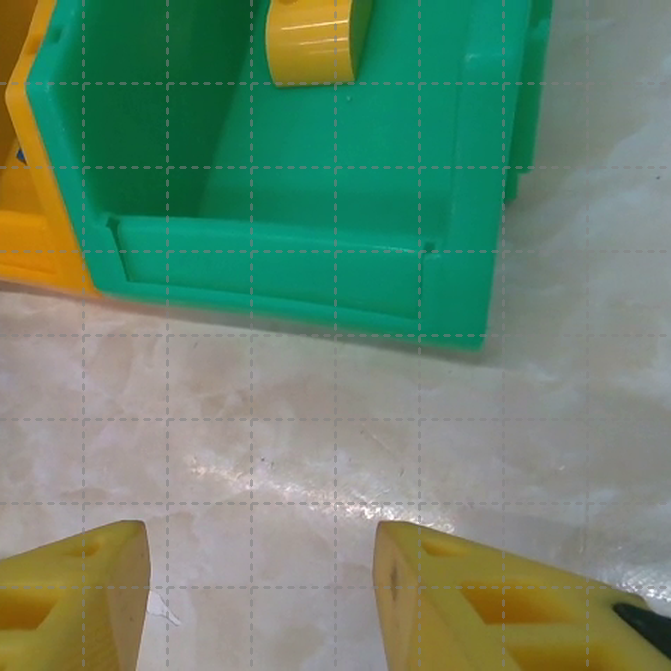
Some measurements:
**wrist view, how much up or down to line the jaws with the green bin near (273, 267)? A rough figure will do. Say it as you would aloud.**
Up: one inch

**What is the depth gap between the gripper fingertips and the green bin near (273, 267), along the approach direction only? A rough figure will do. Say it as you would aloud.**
Three inches

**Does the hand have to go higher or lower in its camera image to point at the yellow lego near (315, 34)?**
Up

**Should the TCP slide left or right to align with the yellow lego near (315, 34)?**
Right

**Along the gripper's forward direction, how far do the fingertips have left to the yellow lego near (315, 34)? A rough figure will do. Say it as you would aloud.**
Six inches

